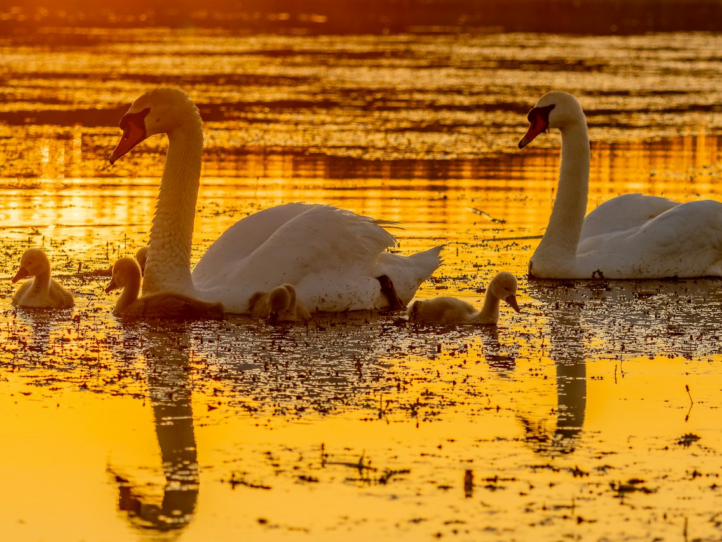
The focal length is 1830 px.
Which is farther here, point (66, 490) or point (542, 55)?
point (542, 55)

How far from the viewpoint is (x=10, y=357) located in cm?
1004

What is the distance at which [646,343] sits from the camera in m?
10.7

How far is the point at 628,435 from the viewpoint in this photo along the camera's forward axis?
27.9 ft

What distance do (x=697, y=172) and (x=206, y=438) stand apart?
36.0 feet

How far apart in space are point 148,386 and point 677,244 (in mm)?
4860

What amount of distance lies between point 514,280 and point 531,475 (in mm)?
3573

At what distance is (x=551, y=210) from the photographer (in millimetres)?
15344

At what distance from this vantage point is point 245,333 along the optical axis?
35.3 ft

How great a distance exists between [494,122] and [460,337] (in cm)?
1269

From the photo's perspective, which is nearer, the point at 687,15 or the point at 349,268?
the point at 349,268

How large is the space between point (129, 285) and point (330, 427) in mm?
3122

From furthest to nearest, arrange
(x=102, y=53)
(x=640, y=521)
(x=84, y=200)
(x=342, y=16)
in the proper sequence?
(x=342, y=16) → (x=102, y=53) → (x=84, y=200) → (x=640, y=521)

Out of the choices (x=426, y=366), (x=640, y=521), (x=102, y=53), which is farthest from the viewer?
(x=102, y=53)

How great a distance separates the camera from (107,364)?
9.93 m

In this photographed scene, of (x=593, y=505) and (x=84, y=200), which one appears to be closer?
(x=593, y=505)

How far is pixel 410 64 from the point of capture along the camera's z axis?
3219 cm

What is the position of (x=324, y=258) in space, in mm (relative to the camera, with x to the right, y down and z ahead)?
(-227, -77, 11351)

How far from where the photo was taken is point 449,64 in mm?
32549

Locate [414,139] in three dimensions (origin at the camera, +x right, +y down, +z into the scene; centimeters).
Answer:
(60, -150, 2081)

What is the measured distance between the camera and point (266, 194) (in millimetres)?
16207

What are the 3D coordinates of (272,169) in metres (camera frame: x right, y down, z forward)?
(-0.87, -1.00, 17.95)

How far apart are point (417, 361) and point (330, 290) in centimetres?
131
